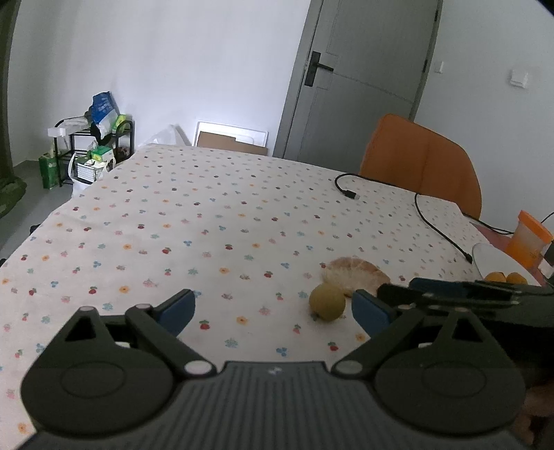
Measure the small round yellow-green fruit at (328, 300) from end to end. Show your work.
Actual size ≈ 2.5 cm
Edges: (317, 314), (339, 289)
Size in pixels = sqrt((339 - 317)^2 + (314 - 289)^2) = 33 px
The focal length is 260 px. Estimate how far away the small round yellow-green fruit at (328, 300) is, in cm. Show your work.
Depth = focal length * actual size / size in pixels = 260 * 2.5 / 33 = 19.7 cm
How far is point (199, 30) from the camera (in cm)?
118.0
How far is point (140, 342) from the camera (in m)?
0.075
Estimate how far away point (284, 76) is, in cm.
138.8
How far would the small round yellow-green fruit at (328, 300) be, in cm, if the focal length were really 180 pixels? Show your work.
Depth = focal length * actual size / size in pixels = 180 * 2.5 / 33 = 13.6 cm
